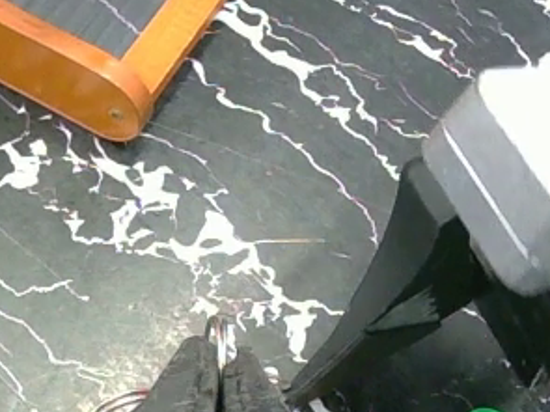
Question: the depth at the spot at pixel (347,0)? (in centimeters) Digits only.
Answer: 41

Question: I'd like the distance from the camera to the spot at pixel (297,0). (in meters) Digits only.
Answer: 0.40

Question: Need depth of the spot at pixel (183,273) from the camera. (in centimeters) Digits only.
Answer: 32

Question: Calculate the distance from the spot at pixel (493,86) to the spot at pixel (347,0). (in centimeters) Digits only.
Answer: 26

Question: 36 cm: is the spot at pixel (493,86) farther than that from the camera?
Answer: no

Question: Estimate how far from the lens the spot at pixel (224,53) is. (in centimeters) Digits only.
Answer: 38

